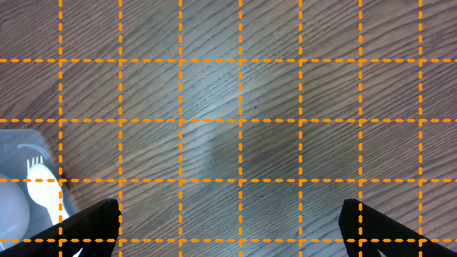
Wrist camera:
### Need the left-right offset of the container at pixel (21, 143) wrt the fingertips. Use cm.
24 centimeters left

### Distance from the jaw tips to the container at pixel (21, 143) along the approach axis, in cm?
approximately 16 centimeters

